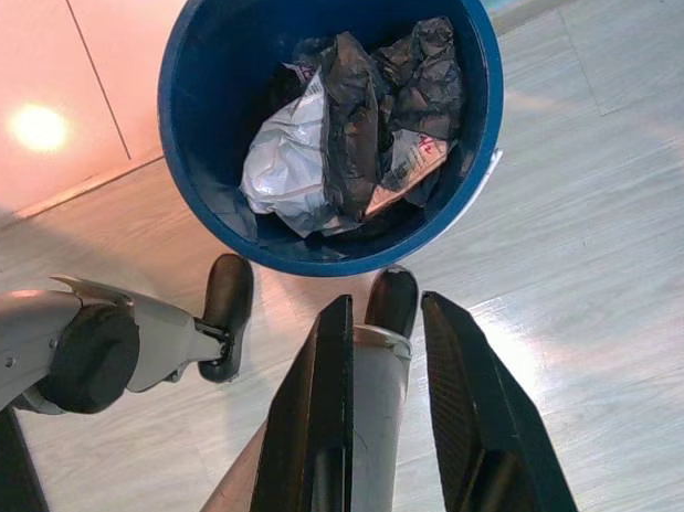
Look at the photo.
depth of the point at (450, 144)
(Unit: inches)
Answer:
17.1 in.
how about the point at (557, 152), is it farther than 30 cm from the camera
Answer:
Yes.
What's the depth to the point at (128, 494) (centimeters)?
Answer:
70.2 cm.
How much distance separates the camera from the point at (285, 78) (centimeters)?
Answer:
52.0 cm.
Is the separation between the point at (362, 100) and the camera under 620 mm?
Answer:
Yes.
